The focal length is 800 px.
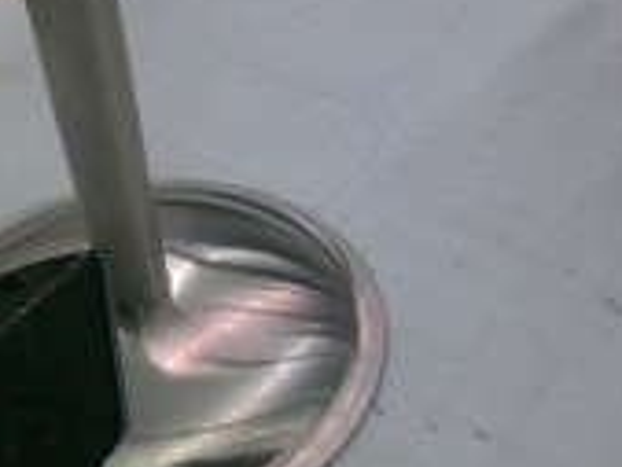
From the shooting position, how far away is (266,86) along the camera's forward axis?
365mm

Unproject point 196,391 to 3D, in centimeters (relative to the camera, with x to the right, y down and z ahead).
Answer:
(-3.1, 4.5, 23.4)

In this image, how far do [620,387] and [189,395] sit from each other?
12.9cm

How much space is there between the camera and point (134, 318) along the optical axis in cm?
24.0

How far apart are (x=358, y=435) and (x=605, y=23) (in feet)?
0.98

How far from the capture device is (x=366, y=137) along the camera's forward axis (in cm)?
33.6

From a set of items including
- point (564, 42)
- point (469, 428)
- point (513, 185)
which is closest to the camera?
point (469, 428)

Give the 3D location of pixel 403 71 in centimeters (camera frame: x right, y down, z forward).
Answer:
(4.4, -7.7, 37.6)

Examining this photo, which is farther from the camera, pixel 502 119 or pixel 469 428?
pixel 502 119

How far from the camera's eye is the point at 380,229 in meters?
0.29

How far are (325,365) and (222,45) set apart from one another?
20.4cm

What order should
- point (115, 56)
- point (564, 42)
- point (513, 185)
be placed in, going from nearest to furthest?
point (115, 56) < point (513, 185) < point (564, 42)

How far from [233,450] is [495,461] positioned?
7.2cm

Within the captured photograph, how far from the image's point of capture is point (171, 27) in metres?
0.40

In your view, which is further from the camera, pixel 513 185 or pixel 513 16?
pixel 513 16

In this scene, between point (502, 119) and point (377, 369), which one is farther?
point (502, 119)

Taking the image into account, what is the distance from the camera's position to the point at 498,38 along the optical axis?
40.4 cm

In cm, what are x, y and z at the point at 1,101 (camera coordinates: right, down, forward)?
(-12.6, -5.5, 35.3)

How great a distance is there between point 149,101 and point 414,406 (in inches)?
7.48

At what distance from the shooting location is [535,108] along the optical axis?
35.4 cm

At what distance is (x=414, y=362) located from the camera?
245 mm

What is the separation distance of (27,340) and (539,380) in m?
0.19

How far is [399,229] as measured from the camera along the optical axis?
292mm
